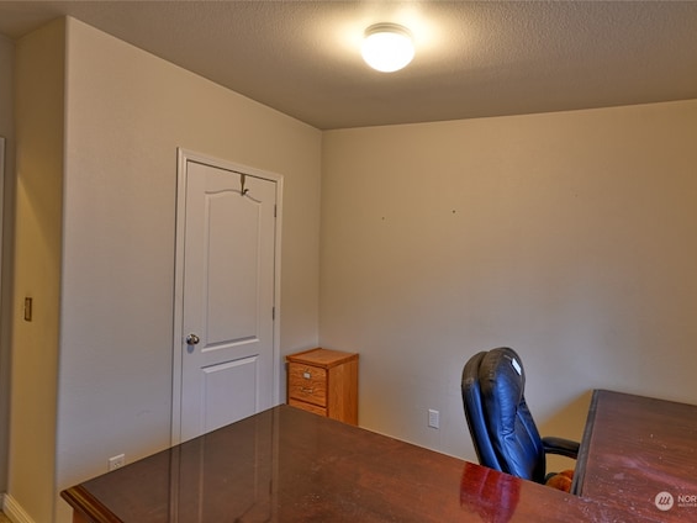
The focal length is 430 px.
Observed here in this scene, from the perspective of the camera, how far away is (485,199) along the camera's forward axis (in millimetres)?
2872

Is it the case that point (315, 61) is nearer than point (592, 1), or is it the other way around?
point (592, 1)

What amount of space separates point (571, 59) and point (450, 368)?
1.98m

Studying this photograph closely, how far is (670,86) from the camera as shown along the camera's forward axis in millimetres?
2249

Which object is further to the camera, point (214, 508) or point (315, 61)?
point (315, 61)

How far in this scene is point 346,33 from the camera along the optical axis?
1.87m

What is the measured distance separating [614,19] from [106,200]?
91.9 inches

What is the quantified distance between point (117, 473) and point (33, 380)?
116cm

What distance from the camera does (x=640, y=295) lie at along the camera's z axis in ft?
8.11

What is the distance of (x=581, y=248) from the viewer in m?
2.61

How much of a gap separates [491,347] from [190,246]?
6.61ft

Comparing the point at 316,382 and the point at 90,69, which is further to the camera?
the point at 316,382

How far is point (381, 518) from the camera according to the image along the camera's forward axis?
101cm

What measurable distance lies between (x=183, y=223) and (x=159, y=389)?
91 cm

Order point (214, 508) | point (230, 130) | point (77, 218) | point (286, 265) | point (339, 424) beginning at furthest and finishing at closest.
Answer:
point (286, 265)
point (230, 130)
point (77, 218)
point (339, 424)
point (214, 508)

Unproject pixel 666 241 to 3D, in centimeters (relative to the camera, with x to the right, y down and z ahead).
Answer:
(182, -12, 242)

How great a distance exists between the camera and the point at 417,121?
3.05 metres

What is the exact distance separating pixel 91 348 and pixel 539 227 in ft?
8.53

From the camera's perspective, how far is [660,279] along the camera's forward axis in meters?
2.43

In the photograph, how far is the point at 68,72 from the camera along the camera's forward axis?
1886 mm

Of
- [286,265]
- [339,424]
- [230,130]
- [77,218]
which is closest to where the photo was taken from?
[339,424]

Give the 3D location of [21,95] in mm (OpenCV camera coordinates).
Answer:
(-1629, -827, 2135)

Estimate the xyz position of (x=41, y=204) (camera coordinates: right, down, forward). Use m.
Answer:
(-1.43, -0.27, 2.00)
